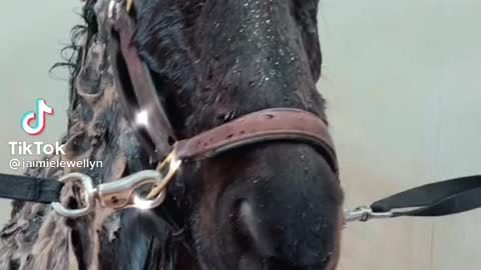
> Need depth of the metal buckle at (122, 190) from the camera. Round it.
1.2 metres
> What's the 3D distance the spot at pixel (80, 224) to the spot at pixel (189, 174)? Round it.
0.2 metres
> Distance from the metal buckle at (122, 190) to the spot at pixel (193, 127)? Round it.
0.1 metres
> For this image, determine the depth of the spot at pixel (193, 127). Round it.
1.2 metres
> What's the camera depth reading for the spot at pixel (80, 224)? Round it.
1.4 metres
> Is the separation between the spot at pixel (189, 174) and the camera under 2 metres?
yes
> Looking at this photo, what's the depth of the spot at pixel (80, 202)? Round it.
1.3 metres
